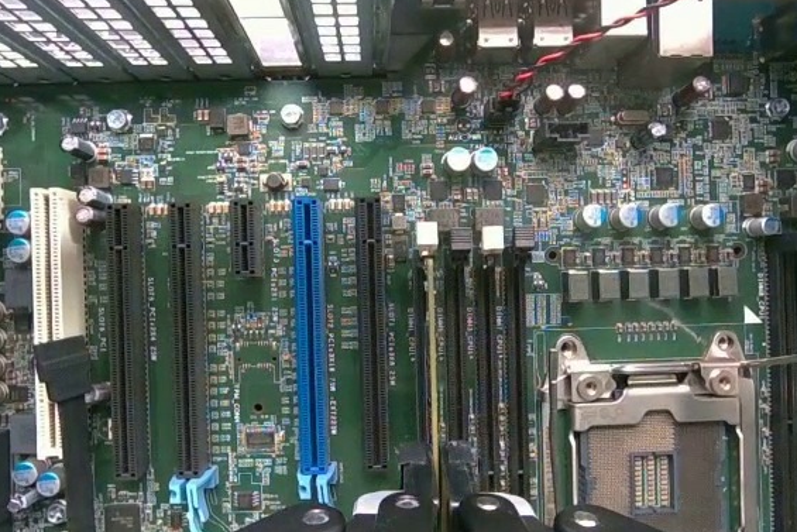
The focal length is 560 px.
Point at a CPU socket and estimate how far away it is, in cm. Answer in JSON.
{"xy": [649, 459], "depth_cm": 19.0}
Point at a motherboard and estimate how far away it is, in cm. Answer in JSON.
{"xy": [229, 154], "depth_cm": 18.9}
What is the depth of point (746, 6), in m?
0.183
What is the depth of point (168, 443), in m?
0.188
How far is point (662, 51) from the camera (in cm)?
16.5
